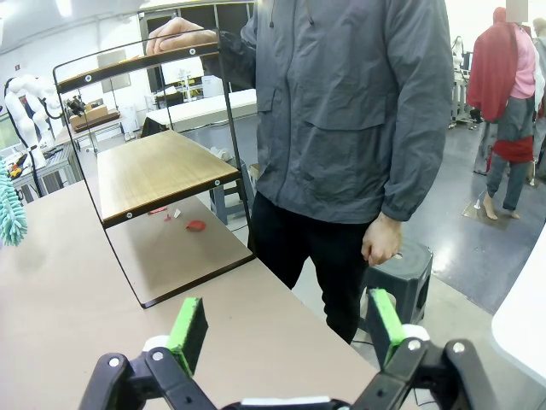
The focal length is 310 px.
Query: Which is the more distant of the surface at [215, 397] and the surface at [77, 359]?
Result: The surface at [77, 359].
Query: Determine the distance from the surface at [18, 297] to the surface at [497, 44]. I need it in mm.
Result: ~2352 mm.
Query: depth of the surface at [438, 270]
I need it in mm.
Result: ~1526 mm.
Query: From this vantage point, how far off is the surface at [497, 44]? I need it in mm.
Result: ~1250 mm.
Query: what is distance between the surface at [45, 303] and the surface at [531, 230]
I need it in mm.
Result: ~2509 mm.
Query: What's the distance to the surface at [18, 297] from the camera position? I need it in mm.
Result: ~525 mm.
Query: The surface at [531, 230] is how far from the camera? I need it in mm.
Result: ~1582 mm.
Query: From this vantage point, how far off is the surface at [45, 303]? I need it in mm.
Result: ~499 mm.
